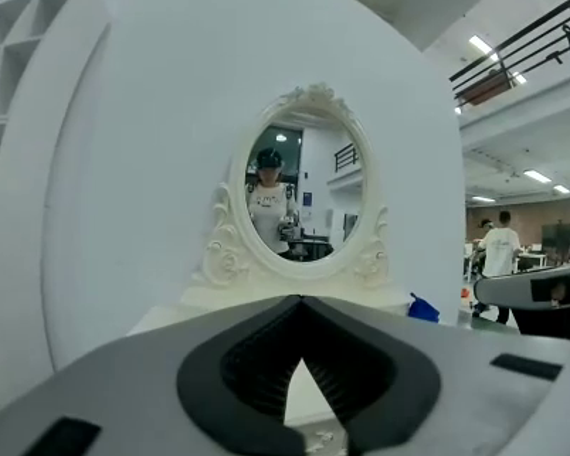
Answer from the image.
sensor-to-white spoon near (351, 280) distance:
No white spoon visible.
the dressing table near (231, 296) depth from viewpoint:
24.5in.
